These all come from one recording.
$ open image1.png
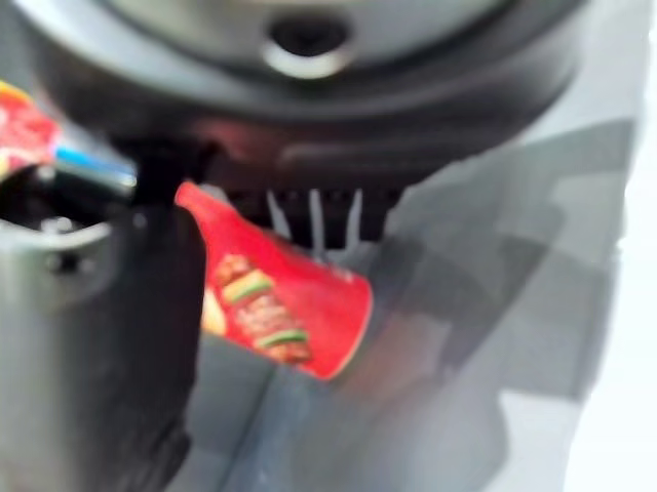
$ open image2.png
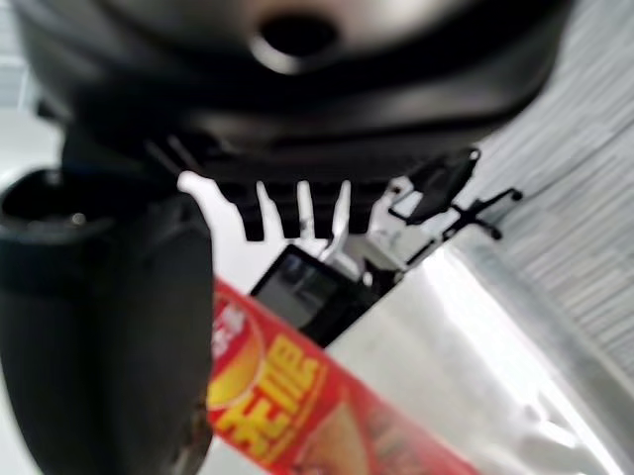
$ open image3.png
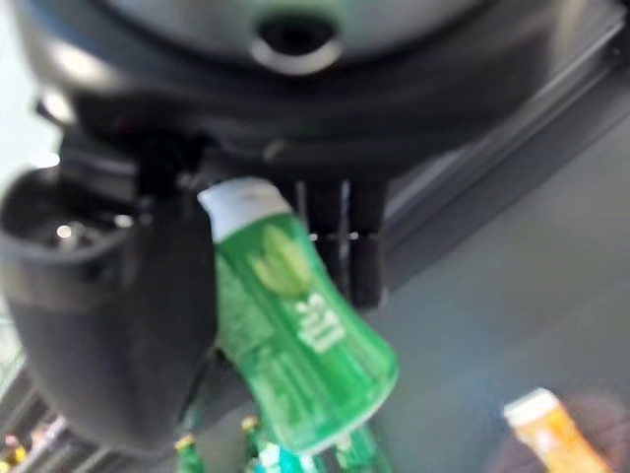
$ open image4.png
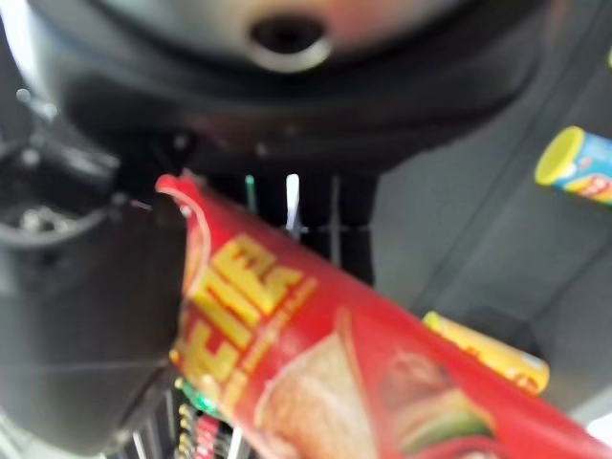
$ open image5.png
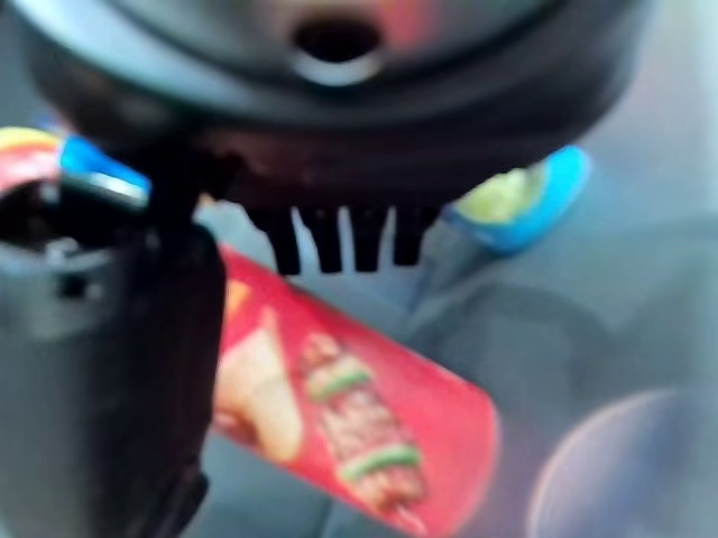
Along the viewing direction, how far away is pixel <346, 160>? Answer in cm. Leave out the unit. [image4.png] 7.3
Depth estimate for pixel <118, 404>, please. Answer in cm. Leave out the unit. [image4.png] 6.9
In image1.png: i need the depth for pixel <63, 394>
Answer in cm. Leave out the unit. 5.5
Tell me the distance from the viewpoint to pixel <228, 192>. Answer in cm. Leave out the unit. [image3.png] 8.5
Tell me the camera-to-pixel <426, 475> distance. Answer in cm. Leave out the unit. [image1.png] 9.1
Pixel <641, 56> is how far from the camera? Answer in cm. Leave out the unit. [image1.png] 8.1
